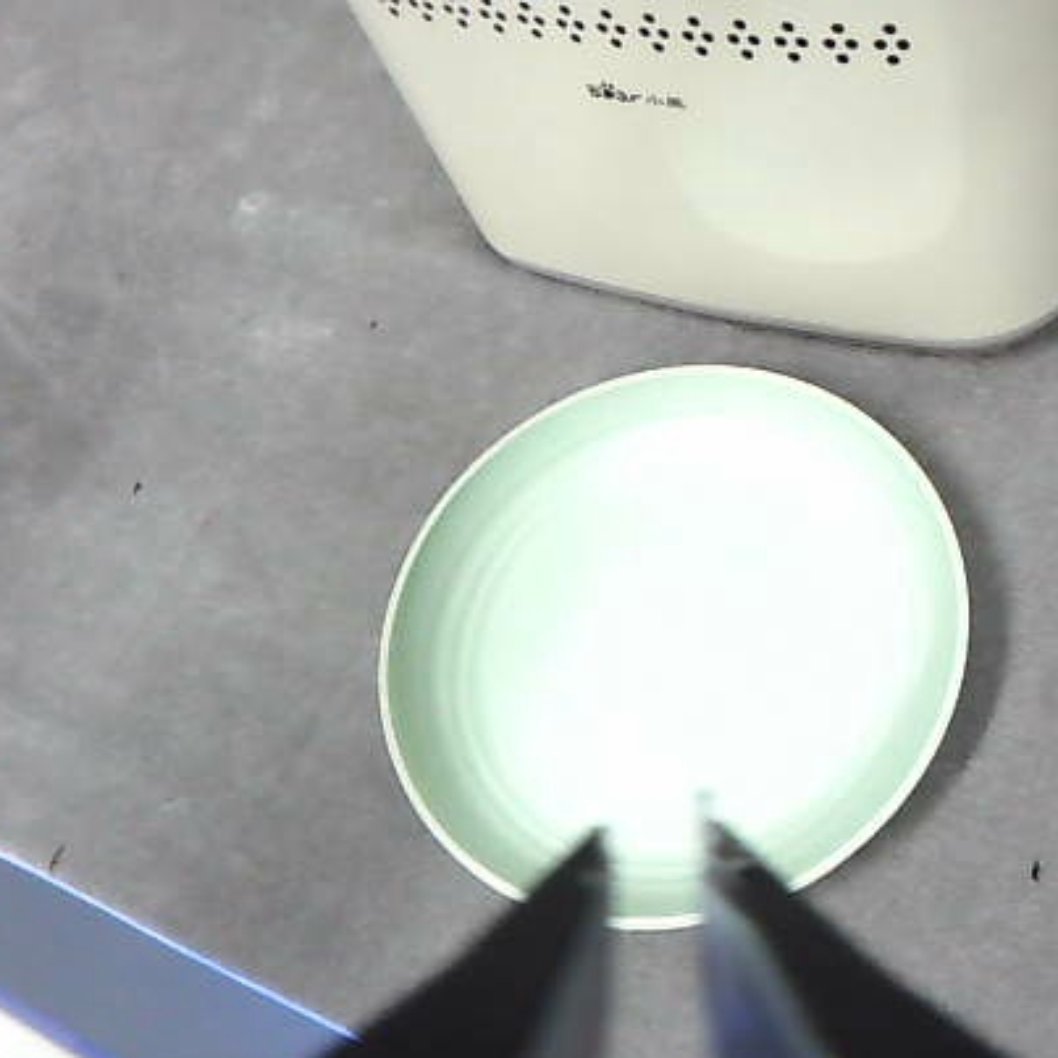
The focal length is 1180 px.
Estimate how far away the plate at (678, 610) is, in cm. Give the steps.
True span ≈ 19.8 cm
Opposite edges: (385, 740), (958, 549)
Span in pixels = √((958 - 385)² + (740 - 549)²) = 604 px
Distance = focal length · true span / span in pixels = 1180 · 19.8 / 604 = 38.7 cm
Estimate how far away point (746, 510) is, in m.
0.420
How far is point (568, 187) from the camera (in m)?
0.404
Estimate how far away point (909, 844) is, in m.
0.365
